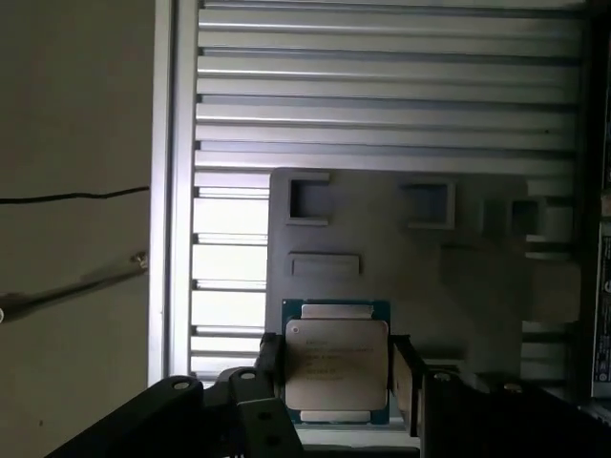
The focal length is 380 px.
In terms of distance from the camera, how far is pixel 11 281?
115.0 centimetres

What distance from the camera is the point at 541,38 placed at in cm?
31.7

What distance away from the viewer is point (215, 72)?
1.048 feet

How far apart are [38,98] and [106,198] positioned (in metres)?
0.375

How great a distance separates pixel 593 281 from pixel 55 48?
57.20 inches

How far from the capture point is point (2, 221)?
1145 mm

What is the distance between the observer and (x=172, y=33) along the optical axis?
0.320 meters

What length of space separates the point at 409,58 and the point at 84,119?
1.157 meters

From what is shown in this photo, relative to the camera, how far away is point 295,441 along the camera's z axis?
0.082 metres

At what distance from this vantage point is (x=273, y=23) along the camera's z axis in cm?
31.8

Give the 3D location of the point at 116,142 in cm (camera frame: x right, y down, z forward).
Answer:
(-58.4, -28.1, 115.6)

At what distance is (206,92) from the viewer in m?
0.319

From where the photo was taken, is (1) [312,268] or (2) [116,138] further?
(2) [116,138]

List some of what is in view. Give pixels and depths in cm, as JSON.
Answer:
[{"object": "cpu", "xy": [337, 367], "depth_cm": 15.6}, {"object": "grey fixture plate", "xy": [401, 278], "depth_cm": 31.6}]

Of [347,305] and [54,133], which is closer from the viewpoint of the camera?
[347,305]

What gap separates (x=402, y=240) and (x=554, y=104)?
17.5 cm

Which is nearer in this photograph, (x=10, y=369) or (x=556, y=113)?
(x=556, y=113)

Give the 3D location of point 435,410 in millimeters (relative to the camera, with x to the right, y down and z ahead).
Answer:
(35, 47, 100)
